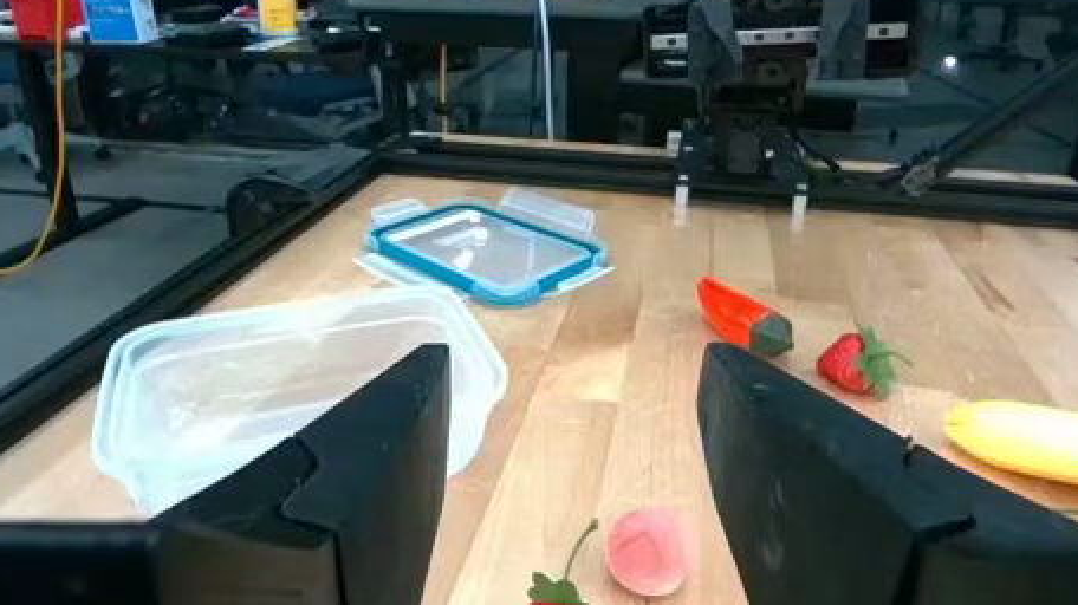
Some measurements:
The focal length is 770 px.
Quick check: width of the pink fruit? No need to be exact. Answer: 3 cm
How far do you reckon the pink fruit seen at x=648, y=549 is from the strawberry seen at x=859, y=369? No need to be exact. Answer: 18 cm
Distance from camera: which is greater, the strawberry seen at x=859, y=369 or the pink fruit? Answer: the strawberry
